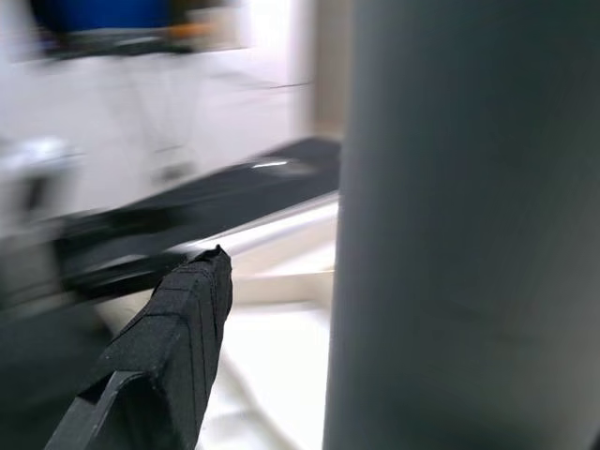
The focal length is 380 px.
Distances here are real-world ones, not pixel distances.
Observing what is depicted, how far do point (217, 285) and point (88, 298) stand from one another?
19.0cm

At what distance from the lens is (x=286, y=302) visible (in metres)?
0.360

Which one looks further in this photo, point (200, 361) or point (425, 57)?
point (200, 361)

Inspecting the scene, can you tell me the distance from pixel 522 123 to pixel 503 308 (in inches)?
0.95

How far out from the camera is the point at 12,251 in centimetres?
22.6

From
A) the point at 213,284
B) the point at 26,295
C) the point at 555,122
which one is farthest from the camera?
the point at 26,295

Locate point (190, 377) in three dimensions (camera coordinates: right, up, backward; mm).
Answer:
(-20, -30, -70)

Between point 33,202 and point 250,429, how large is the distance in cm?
19.9

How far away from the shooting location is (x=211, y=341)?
0.273ft

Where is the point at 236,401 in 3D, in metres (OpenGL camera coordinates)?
(-0.045, -0.130, -0.267)

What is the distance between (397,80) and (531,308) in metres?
0.035

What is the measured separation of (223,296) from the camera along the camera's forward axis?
96mm

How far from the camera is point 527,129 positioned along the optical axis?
0.043m

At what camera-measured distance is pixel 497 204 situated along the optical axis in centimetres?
4.7

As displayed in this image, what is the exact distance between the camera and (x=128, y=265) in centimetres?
24.0

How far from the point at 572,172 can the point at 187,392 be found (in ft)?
0.222

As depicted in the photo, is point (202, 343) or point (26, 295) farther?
point (26, 295)

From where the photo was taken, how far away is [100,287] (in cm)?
23.5

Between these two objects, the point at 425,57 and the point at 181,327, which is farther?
the point at 181,327

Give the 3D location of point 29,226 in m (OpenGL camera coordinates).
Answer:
(-0.165, -0.005, -0.229)

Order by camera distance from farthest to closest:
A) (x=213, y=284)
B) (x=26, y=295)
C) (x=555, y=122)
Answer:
(x=26, y=295), (x=213, y=284), (x=555, y=122)

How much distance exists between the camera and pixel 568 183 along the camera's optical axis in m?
0.044
